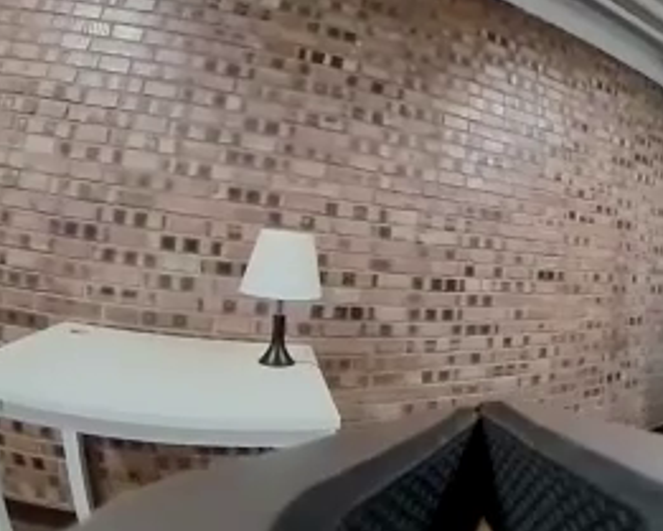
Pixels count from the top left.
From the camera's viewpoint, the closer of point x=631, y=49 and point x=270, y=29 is point x=270, y=29.
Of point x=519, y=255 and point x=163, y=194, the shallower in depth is point x=163, y=194.
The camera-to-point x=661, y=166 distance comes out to 1.61m.
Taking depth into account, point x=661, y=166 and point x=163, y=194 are 2.46m apart.
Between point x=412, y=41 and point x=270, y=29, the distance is 0.54m.
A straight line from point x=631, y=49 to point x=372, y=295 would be 2.05m long.
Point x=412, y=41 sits 1.32m from the camera.
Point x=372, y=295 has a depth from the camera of 1.35m.
